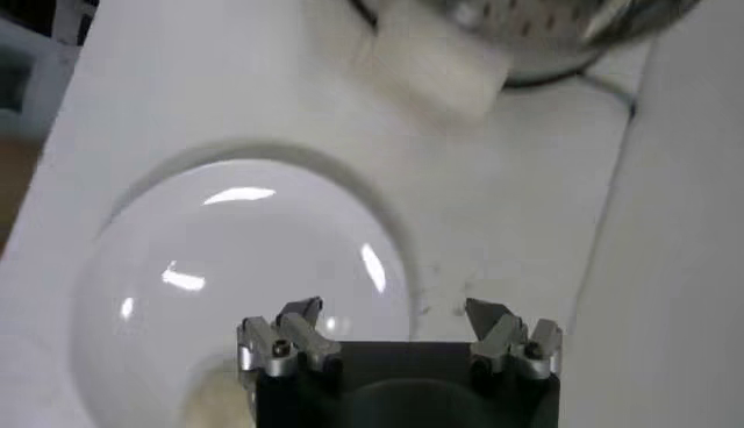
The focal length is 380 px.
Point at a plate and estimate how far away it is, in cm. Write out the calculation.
Position in the image: (247, 236)
Endpoints: (73, 337), (379, 225)
Size in the image = sqrt((379 - 73)^2 + (337 - 225)^2) = 326 px
True size: about 30.2 cm
Depth = focal length * true size / size in the image = 380 * 30.2 / 326 = 35.2 cm
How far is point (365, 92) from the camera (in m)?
0.41
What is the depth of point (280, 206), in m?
0.39
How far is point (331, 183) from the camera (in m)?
0.38
